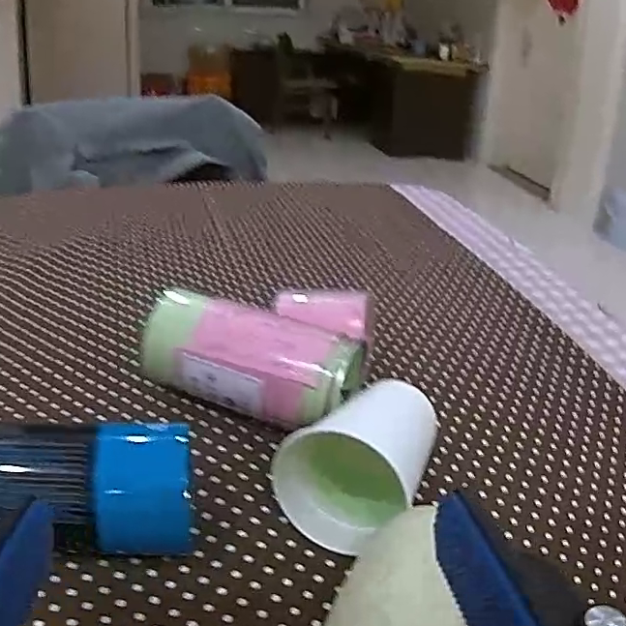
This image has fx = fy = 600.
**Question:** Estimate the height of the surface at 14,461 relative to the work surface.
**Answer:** 60 mm

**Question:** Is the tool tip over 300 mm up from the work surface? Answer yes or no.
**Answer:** No

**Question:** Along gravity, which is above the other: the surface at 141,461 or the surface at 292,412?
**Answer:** The surface at 141,461

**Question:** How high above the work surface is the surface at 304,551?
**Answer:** 0 mm

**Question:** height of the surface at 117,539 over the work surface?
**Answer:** 29 mm

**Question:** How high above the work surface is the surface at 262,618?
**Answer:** 0 mm

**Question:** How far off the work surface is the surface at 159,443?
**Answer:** 62 mm

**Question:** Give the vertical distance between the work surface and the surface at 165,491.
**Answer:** 52 mm

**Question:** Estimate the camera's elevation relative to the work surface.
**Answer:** 243 mm

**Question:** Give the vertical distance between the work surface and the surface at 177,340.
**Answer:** 51 mm

